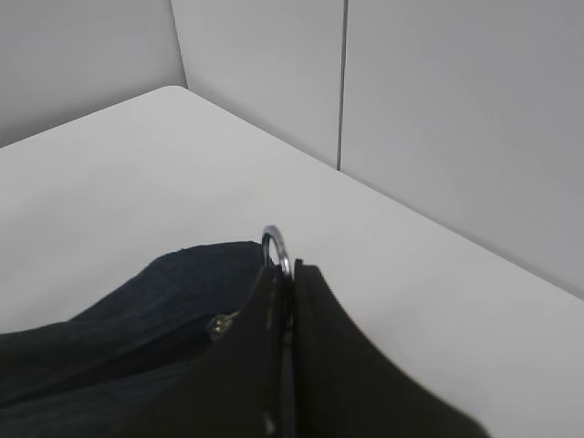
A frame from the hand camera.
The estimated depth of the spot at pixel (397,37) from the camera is 47.3 centimeters.
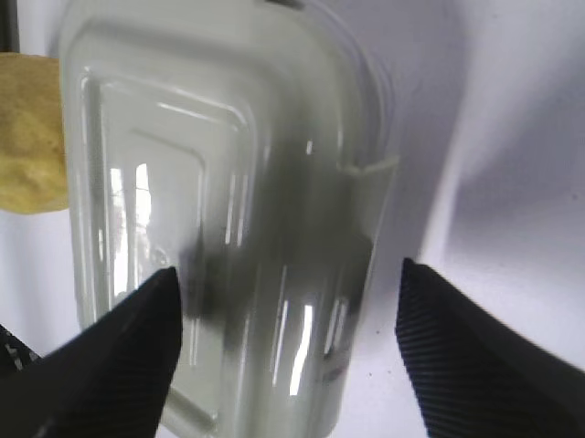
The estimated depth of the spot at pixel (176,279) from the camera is 11.3 centimeters.
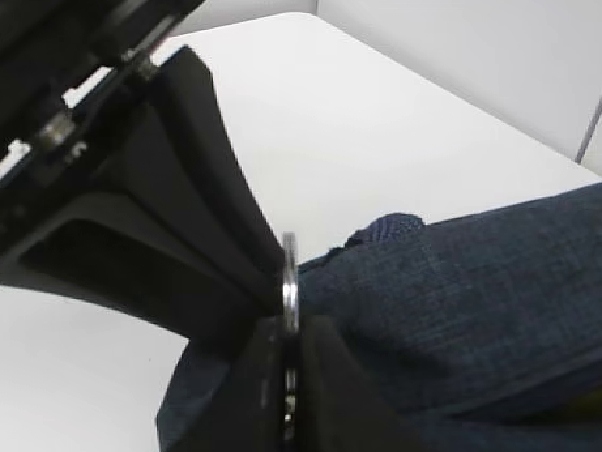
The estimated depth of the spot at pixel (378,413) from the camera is 8.4 centimeters.
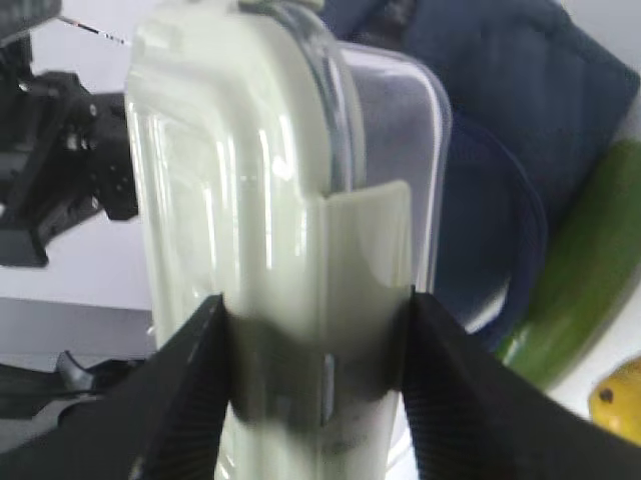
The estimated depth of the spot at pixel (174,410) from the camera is 7.0 centimeters.
